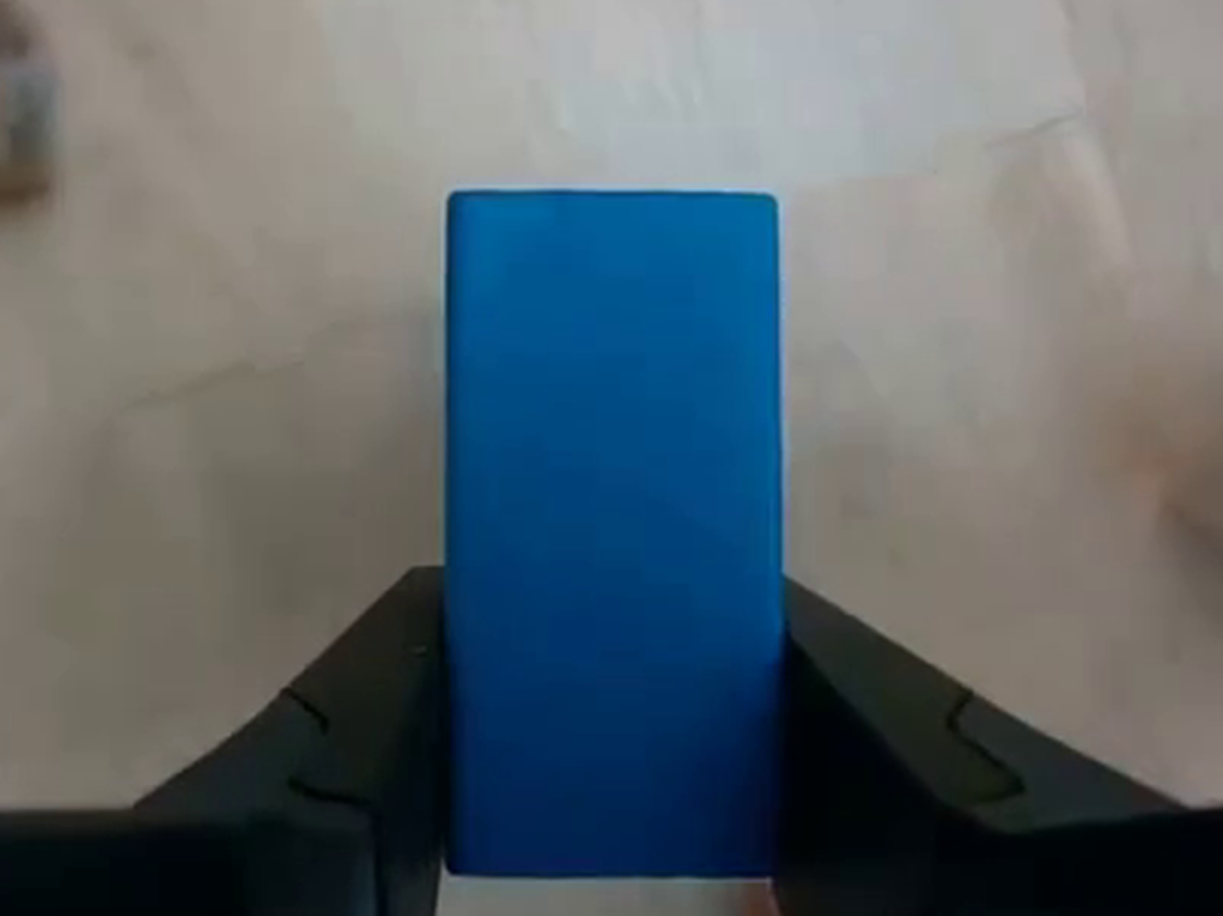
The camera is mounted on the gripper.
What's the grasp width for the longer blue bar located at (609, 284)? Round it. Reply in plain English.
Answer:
roughly 3 cm
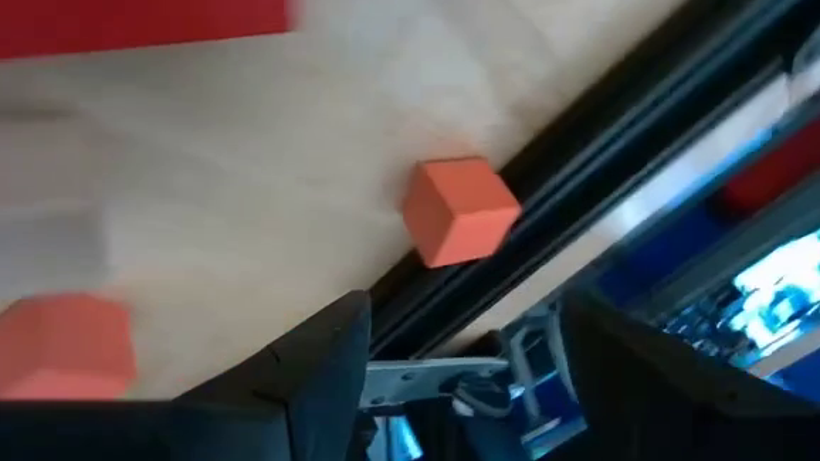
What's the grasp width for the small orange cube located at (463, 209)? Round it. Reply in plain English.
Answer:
roughly 5 cm
